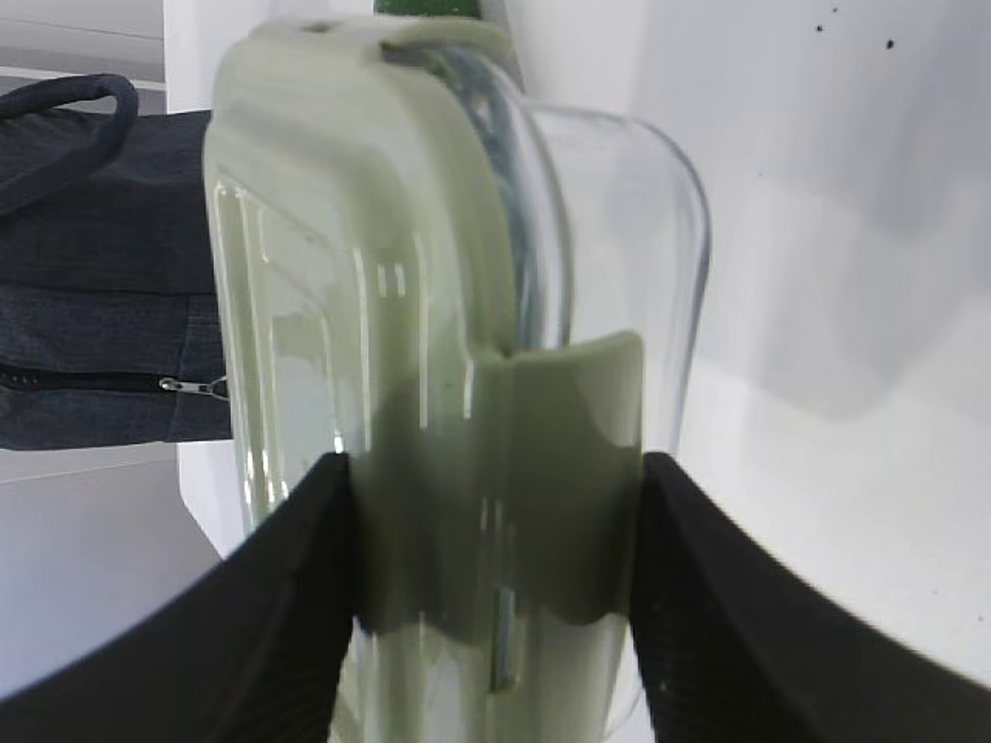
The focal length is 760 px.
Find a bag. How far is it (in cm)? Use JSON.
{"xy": [109, 294], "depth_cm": 37.5}
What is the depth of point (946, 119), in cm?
16.3
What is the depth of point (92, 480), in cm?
142.2
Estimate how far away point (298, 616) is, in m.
0.08
